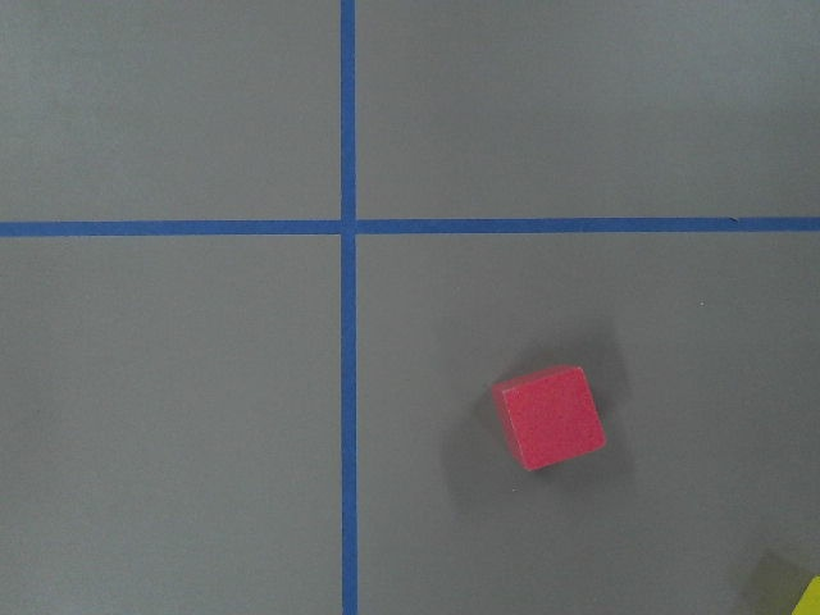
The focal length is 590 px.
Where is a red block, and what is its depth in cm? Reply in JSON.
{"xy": [547, 415], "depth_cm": 35.2}
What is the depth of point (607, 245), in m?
0.41
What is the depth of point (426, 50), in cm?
41.7
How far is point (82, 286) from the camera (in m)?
0.40
